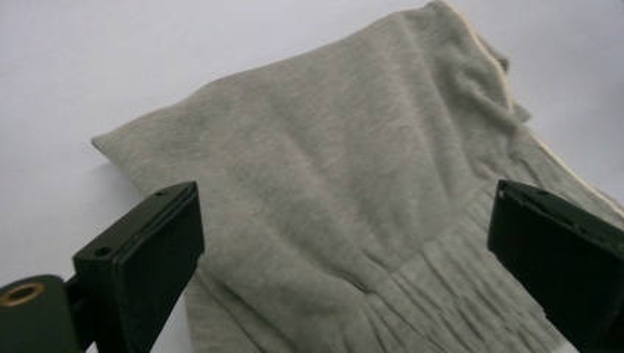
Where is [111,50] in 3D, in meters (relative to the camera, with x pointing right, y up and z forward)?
(-0.129, 0.081, 0.204)

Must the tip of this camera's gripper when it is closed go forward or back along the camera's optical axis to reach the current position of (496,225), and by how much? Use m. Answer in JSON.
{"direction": "back", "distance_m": 0.026}

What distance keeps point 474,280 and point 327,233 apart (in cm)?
6.3

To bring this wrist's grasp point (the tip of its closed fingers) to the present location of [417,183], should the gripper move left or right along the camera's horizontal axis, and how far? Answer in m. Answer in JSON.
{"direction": "right", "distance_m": 0.040}

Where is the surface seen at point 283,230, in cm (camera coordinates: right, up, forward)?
(-1.3, -2.3, 13.9)

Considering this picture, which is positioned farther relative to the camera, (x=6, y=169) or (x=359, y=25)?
(x=359, y=25)

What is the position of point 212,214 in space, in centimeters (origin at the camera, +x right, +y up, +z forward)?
(-4.1, -1.5, 13.3)

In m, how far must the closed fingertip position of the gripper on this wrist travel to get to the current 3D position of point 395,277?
0.04

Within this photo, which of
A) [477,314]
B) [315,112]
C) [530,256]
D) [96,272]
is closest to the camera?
[96,272]

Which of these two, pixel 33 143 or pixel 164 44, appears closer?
pixel 33 143

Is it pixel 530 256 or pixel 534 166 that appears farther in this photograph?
pixel 534 166

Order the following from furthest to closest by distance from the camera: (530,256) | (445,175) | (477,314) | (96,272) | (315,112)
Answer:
1. (315,112)
2. (445,175)
3. (477,314)
4. (530,256)
5. (96,272)

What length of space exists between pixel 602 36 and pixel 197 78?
365mm

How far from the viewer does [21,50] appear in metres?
0.19

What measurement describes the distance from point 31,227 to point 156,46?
13.1cm

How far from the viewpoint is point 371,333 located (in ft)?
0.38

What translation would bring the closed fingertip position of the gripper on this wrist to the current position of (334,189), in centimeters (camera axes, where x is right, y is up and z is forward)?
(0.1, 0.2, 4.1)

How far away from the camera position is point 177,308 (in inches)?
5.38

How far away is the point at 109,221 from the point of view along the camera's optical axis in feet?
0.50

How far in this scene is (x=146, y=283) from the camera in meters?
0.06

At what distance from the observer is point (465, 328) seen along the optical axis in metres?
0.12

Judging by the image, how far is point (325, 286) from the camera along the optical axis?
12.1 centimetres

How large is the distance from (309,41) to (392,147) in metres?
0.12

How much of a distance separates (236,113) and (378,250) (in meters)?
0.11

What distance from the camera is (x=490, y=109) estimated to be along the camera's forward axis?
17.5 centimetres

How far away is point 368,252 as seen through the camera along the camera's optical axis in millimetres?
132

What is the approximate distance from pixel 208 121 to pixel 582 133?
26.0 centimetres
